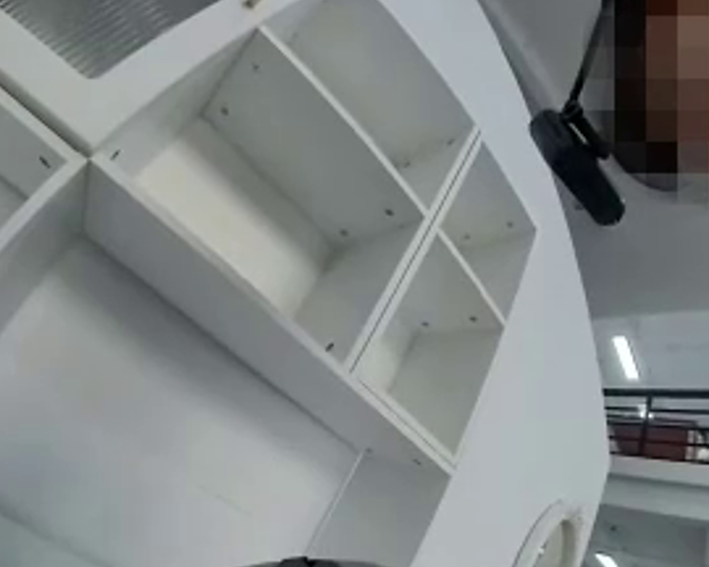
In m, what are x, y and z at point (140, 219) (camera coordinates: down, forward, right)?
(-0.080, 0.415, -0.238)

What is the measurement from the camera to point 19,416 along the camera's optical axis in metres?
0.432

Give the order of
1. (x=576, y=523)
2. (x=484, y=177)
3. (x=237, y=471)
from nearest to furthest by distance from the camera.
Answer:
(x=237, y=471)
(x=484, y=177)
(x=576, y=523)

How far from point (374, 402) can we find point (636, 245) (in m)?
5.267

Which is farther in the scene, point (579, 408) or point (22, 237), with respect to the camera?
point (579, 408)

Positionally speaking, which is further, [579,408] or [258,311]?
[579,408]

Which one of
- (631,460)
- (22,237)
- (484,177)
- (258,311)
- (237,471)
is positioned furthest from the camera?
(631,460)

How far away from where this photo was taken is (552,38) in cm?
394.5

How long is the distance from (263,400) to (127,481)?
28.0cm

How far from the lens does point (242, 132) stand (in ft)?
2.290

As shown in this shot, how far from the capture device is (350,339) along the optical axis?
21.50 inches

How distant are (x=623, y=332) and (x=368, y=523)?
5.618 meters

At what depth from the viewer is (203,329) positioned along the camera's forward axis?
2.072ft

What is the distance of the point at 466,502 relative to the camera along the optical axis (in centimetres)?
99.0

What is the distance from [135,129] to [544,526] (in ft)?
5.578

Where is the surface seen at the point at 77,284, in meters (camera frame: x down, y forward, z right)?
(-0.014, 0.530, -0.423)

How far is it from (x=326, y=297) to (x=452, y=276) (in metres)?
0.239

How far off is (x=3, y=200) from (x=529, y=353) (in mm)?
1457

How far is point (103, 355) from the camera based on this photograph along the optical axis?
1.746ft

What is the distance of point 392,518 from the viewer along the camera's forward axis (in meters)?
0.614

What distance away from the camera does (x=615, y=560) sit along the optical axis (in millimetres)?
4706

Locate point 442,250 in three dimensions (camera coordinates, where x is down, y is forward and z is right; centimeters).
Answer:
(-6.0, 70.6, 15.5)

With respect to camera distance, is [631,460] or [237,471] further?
[631,460]
